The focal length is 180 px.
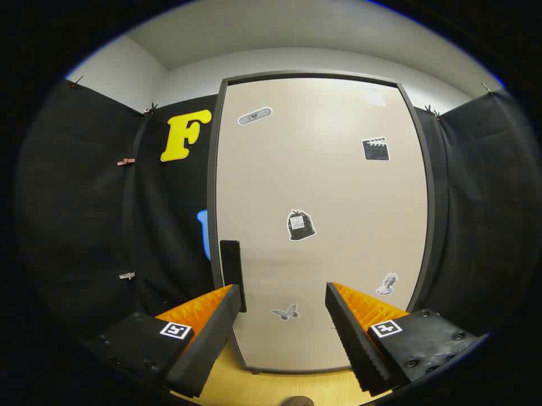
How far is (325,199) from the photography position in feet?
0.838

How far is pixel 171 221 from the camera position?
78.2 centimetres

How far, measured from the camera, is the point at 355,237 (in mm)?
244

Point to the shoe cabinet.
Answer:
(323, 186)

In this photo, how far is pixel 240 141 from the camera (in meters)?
0.290

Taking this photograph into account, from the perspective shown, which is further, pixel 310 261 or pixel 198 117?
pixel 198 117

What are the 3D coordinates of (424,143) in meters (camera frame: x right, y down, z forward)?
(0.258, -0.122, 0.218)

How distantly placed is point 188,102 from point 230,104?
784 millimetres

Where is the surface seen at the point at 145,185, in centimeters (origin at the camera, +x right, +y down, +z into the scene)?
(-64.2, -10.8, 79.0)

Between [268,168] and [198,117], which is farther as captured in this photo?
[198,117]

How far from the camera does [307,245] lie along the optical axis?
0.849 feet

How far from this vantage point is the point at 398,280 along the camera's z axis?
224mm

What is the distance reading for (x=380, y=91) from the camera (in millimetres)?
236

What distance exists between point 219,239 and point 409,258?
0.312 meters

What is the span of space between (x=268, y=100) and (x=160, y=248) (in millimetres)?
855

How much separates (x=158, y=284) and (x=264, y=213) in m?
0.887

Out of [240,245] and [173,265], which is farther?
[173,265]

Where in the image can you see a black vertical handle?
[232,270]

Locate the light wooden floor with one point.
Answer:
(284, 387)

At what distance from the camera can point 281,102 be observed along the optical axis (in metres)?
0.278
